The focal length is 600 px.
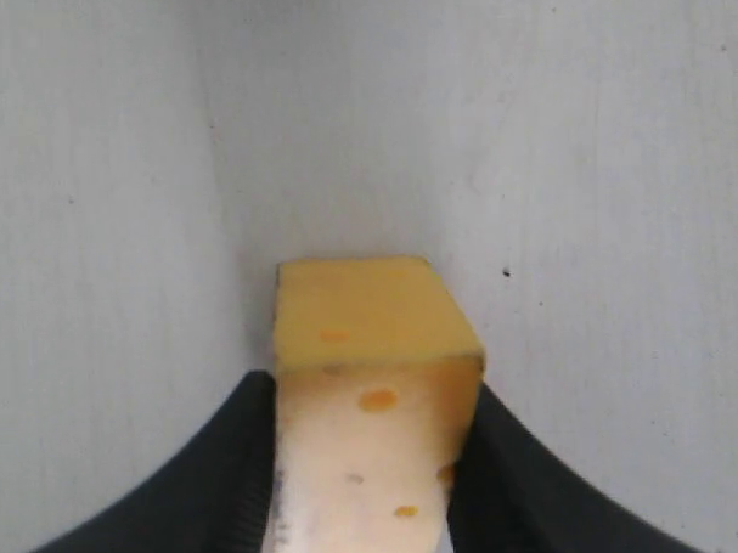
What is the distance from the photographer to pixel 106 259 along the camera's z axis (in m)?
0.130

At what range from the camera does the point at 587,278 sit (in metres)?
0.147

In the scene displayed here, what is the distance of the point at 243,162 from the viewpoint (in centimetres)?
13.5

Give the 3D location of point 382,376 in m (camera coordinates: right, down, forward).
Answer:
(0.002, 0.015, 0.091)

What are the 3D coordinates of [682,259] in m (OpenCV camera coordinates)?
(0.078, -0.004, 0.151)

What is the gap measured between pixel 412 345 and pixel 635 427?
8.3cm

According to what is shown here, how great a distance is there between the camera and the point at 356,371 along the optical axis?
0.090 metres

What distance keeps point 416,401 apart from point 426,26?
3.63 inches

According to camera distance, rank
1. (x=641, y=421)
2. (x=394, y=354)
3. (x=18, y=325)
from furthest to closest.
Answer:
(x=641, y=421) → (x=18, y=325) → (x=394, y=354)

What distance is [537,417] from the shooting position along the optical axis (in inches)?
5.68

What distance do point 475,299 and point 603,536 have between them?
7.8 cm

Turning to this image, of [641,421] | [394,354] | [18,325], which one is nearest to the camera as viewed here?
[394,354]

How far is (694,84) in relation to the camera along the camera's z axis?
0.499ft

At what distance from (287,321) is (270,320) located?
0.107ft

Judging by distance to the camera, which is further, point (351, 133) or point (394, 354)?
point (351, 133)

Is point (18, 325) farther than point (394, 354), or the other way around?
point (18, 325)

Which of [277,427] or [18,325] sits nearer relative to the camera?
[277,427]

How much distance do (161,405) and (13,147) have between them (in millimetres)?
63

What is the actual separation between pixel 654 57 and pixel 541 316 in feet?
0.235

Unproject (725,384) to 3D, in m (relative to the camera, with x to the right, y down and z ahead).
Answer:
(0.089, 0.027, 0.152)

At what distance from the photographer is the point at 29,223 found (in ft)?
0.419

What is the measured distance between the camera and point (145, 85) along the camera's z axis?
132mm

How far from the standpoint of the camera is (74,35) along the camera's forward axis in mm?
129
